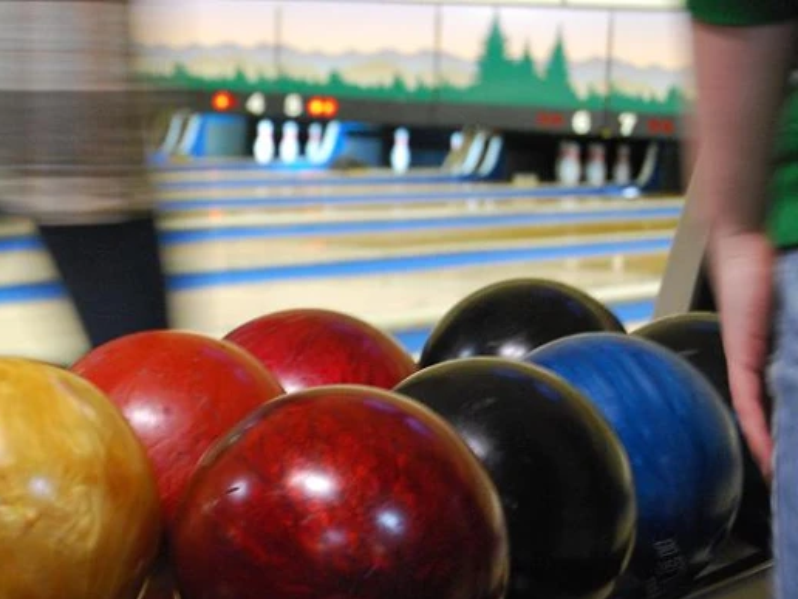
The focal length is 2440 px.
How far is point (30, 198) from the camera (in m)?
2.08
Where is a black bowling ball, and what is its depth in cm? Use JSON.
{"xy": [542, 482], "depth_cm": 179.5}
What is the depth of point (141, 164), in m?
2.13
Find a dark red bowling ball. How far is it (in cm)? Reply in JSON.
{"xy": [342, 553], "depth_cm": 165.5}
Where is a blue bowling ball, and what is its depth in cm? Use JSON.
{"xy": [659, 448], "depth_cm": 194.6}
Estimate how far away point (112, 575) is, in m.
1.74
